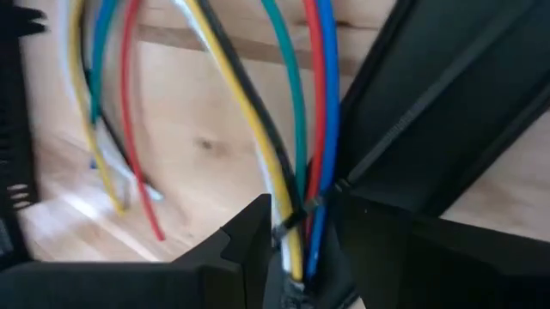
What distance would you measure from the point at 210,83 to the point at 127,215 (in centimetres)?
15.8

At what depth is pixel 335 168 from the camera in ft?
0.384

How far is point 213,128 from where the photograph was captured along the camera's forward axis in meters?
0.152

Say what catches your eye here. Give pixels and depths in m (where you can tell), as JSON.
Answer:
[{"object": "thin black zip tie", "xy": [302, 210]}, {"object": "black channel", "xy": [447, 103], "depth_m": 0.091}, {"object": "gathered wires", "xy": [301, 181]}]

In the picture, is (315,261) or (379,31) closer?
(379,31)

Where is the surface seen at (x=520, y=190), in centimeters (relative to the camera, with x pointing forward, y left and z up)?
(8.9, -7.9, -1.1)

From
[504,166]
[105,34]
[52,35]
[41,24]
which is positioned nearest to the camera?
[504,166]

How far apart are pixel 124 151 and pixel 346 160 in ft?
0.554

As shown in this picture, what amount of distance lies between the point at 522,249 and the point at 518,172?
54 millimetres

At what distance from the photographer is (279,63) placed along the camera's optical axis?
12.0 centimetres

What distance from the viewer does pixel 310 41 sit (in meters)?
0.110

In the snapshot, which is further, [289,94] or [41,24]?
[41,24]

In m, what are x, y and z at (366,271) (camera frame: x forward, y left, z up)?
(0.083, -0.027, -0.035)

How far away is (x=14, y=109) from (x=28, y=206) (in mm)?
138

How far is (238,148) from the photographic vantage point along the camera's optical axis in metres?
0.147

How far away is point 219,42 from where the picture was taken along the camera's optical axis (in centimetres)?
12.0

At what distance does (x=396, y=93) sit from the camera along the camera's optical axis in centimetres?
9.8

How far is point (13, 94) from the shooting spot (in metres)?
0.264
